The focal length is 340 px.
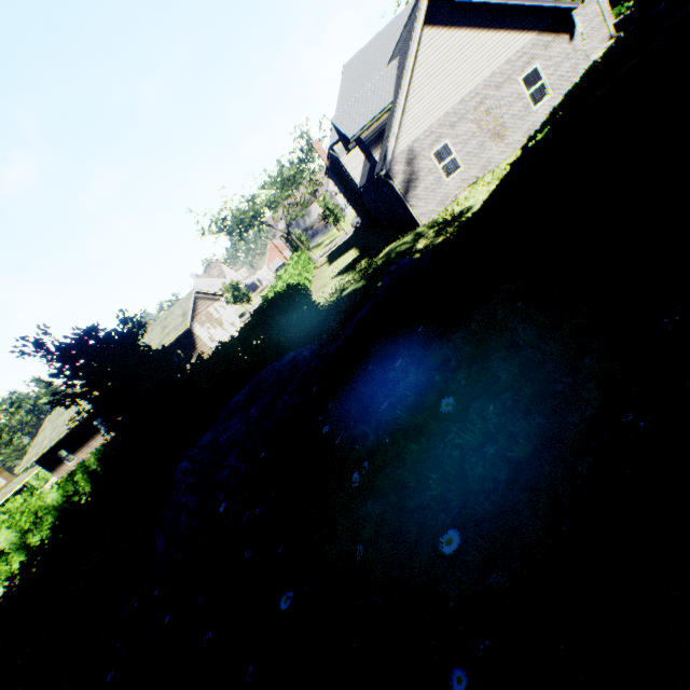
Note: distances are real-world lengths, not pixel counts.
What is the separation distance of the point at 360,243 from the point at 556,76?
16547 millimetres

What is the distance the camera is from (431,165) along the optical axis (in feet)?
55.5

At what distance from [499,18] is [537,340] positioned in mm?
20816

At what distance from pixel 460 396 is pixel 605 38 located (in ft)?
118

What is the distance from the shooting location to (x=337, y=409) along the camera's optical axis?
99.7 inches

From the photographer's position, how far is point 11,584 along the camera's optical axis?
6.89 m

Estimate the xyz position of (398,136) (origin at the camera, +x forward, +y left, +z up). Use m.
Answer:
(16.41, -2.54, 9.92)

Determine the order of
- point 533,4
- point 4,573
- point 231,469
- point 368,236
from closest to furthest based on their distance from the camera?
1. point 231,469
2. point 533,4
3. point 4,573
4. point 368,236

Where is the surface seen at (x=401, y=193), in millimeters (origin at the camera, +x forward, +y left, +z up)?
(17266, -2833, 7581)

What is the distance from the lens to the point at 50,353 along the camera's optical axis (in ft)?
20.1

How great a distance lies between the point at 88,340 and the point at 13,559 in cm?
2084

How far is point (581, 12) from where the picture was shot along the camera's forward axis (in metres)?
23.5

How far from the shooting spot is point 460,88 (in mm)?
15938

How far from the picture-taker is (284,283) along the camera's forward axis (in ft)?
75.8

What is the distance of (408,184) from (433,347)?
17240mm

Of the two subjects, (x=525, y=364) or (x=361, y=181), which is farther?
(x=361, y=181)

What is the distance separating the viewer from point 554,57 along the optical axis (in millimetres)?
15789

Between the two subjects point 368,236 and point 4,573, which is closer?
point 4,573

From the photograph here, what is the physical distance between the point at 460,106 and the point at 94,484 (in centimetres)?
2049

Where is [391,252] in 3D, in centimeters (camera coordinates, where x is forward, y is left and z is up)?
(1680, -228, 449)

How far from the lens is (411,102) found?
1598 cm

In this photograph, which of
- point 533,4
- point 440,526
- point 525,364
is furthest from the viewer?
point 533,4

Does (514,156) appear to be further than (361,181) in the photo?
No
